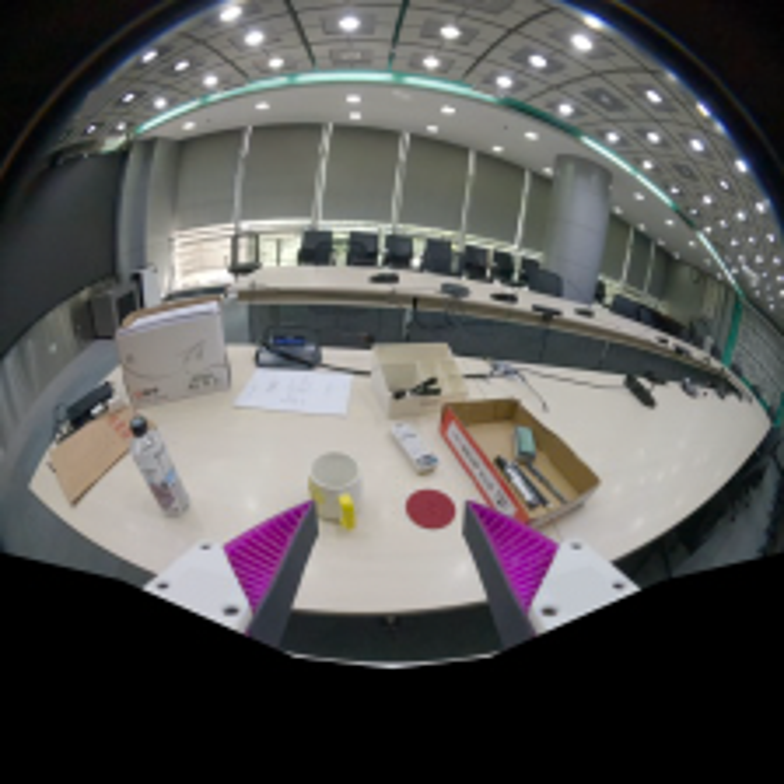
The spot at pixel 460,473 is 0.0 inches above the table.
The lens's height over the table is 17.2 inches.
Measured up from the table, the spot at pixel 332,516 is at 0.7 inches.
